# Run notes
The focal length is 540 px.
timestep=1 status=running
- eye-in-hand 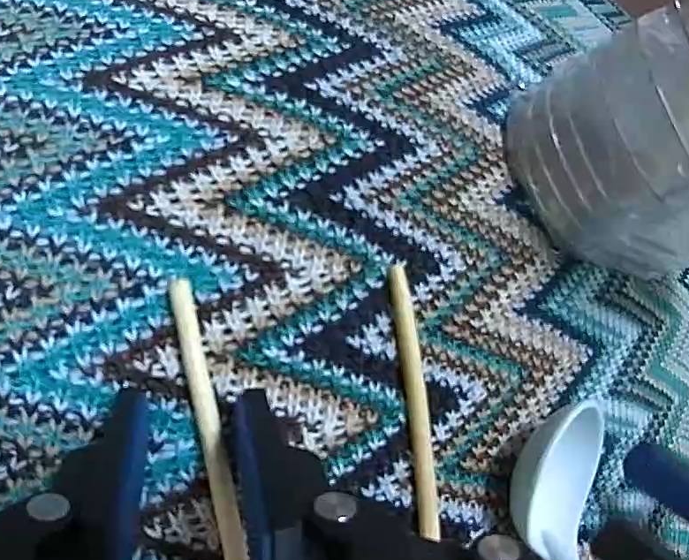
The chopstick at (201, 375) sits 12.5 centimetres from the camera.
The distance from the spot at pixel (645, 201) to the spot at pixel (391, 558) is 16.7 centimetres.
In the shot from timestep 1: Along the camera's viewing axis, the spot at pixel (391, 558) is 7.0 centimetres out.
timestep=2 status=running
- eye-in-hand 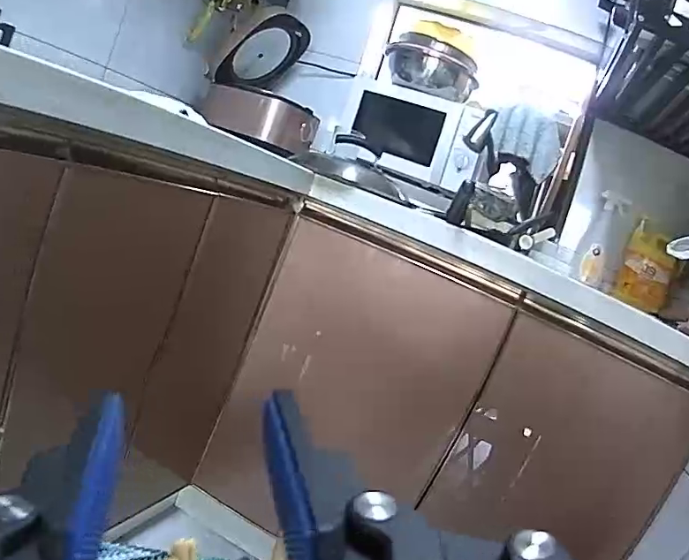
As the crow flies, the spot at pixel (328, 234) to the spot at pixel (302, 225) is 5.5 centimetres.
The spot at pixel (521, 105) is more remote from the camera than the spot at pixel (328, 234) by 20.4 centimetres.
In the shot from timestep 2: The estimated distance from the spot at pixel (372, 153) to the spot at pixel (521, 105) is 41.5 centimetres.
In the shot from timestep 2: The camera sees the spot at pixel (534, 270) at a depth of 91.7 centimetres.
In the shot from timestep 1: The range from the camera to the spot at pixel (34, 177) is 11.7 centimetres.
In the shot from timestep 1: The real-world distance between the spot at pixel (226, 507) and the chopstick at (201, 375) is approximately 3.3 centimetres.
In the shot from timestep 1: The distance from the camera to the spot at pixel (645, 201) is 18.1 centimetres.
